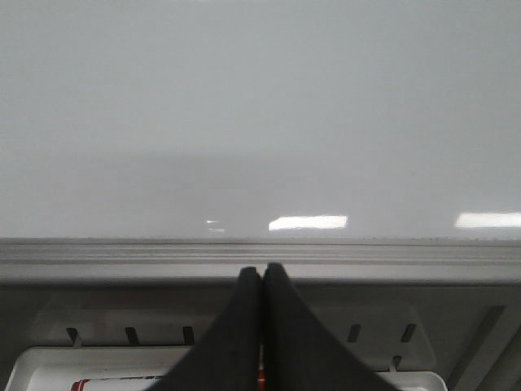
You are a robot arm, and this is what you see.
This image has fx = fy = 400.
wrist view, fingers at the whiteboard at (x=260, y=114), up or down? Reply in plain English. Up, toward the whiteboard at (x=260, y=114).
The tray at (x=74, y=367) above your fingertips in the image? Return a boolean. False.
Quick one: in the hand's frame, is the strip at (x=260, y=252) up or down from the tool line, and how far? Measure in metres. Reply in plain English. In gripper coordinates, the vertical correction needed to align with the strip at (x=260, y=252) is 0.022 m down.
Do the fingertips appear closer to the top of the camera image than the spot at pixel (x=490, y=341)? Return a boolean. True.
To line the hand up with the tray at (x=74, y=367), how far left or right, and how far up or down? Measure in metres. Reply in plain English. Correction is 0.137 m to the left and 0.156 m down.
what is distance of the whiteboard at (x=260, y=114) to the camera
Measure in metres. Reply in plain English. About 0.202 m from the camera.
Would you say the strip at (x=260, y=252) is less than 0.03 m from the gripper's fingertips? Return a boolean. False
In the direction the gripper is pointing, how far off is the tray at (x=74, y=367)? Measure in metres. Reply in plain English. 0.132 m ahead.
